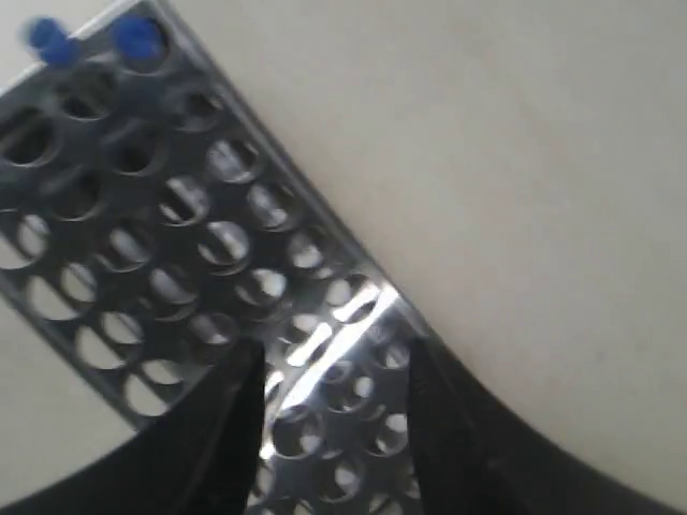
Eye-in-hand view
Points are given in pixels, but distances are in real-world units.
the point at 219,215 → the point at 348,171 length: 113 mm.
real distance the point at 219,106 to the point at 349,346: 106 mm.
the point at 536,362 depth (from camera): 326 mm.
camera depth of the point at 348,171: 299 mm.
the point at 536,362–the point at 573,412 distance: 41 mm.
